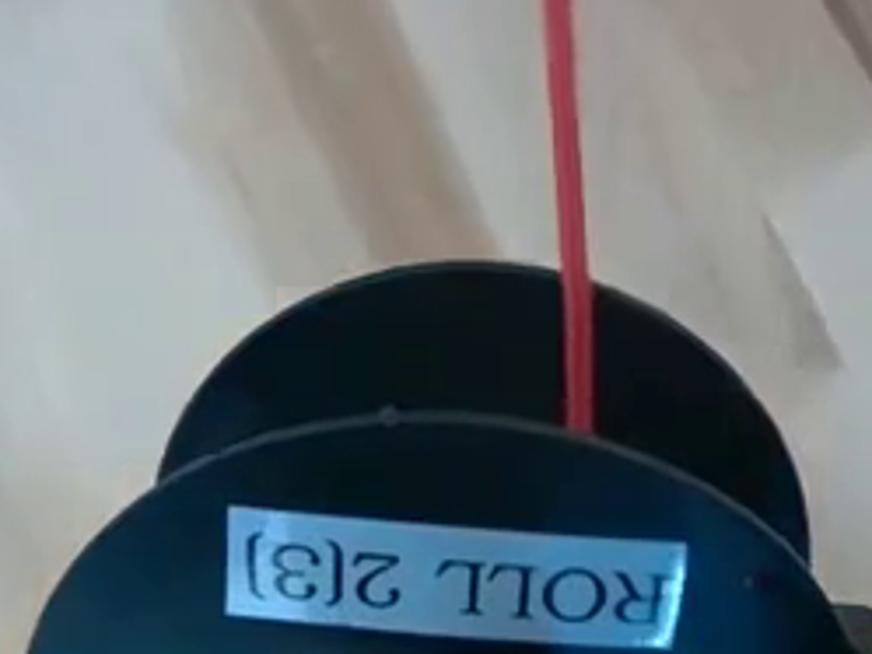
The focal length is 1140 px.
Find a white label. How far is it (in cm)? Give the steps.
Location: (320, 571)
Edges: (228, 562), (682, 600)
Apparent span = sqrt((682 - 228)^2 + (600 - 562)^2) = 456 px
True span ≈ 3.4 cm
Distance from the camera = focal length * true span / apparent span = 1140 * 3.4 / 456 = 8.5 cm
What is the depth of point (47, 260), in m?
0.237
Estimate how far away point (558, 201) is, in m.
0.203
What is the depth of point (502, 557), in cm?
8.4
